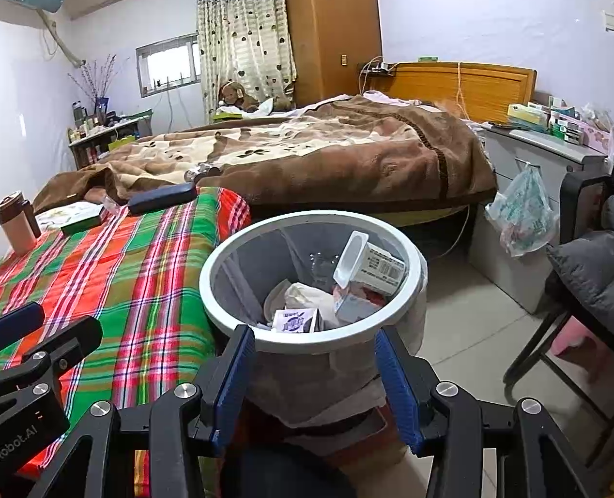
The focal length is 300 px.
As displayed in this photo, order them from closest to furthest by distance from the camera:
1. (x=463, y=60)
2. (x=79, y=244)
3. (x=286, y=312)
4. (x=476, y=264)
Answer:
(x=286, y=312) → (x=79, y=244) → (x=476, y=264) → (x=463, y=60)

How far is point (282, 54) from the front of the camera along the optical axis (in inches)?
93.64

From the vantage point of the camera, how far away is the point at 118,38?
1864 millimetres

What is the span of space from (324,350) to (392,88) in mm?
2092

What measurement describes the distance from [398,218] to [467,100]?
0.89 metres

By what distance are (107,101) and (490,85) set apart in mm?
3045

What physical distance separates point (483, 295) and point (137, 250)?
105.1cm

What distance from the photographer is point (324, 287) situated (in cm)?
38.9

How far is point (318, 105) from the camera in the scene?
1978 mm

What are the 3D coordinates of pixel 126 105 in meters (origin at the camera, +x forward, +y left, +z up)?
(2.240, 1.730, 1.394)

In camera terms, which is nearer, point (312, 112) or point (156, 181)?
point (156, 181)

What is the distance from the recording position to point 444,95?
135.3cm

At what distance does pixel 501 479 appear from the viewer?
1.97 inches

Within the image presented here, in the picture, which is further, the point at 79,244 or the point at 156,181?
the point at 156,181

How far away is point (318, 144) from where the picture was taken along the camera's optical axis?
43.43 inches

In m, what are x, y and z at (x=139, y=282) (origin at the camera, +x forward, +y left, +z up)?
(0.315, 0.200, -0.038)

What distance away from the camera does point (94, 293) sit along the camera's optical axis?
0.30 m

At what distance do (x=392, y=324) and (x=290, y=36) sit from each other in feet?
9.59

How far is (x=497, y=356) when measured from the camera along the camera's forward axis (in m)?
0.70

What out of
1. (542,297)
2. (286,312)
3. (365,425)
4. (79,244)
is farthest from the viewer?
(542,297)

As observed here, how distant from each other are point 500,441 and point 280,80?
298.7 centimetres

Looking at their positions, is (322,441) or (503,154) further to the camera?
(503,154)

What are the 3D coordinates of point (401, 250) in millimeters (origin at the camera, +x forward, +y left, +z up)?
(331, -108, -1)
